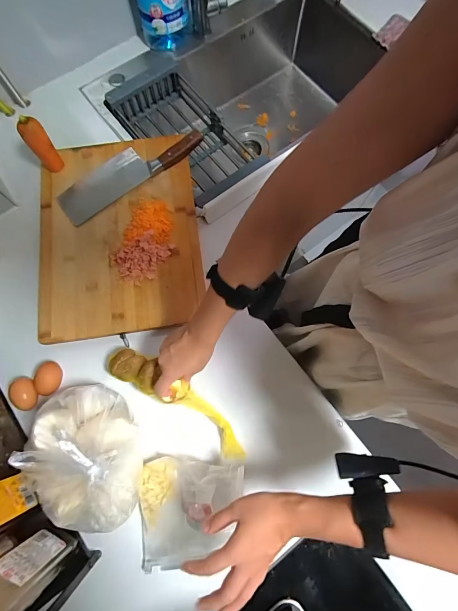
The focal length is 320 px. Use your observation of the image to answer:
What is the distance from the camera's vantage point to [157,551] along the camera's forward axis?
484 millimetres

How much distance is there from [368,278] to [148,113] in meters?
0.756

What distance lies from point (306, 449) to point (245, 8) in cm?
100.4

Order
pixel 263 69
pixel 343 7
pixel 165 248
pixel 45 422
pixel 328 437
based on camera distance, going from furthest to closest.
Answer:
pixel 263 69
pixel 343 7
pixel 165 248
pixel 328 437
pixel 45 422

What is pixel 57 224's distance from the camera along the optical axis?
628 millimetres

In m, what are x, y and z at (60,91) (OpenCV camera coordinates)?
(-0.391, -0.497, 0.741)

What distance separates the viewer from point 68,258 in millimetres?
609

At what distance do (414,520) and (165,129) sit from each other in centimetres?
94.3

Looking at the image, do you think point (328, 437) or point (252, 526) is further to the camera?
point (328, 437)

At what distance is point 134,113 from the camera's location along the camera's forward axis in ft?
2.647

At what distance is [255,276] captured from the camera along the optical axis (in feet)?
1.289

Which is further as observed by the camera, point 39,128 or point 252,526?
point 39,128

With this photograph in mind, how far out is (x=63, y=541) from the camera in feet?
1.536

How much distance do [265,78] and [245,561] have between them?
3.824 feet

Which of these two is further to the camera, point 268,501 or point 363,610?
point 363,610

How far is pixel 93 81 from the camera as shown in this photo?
2.411 feet

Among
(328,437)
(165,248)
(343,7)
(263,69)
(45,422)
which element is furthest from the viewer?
(263,69)

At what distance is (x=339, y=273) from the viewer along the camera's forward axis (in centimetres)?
47.7

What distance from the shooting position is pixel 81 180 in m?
0.667

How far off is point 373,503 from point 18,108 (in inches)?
39.29

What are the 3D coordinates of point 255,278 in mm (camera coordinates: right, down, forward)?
(32, -34, 395)

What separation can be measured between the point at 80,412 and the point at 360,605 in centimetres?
51.1

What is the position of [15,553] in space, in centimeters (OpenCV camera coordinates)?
(-26.5, 30.7, 39.6)
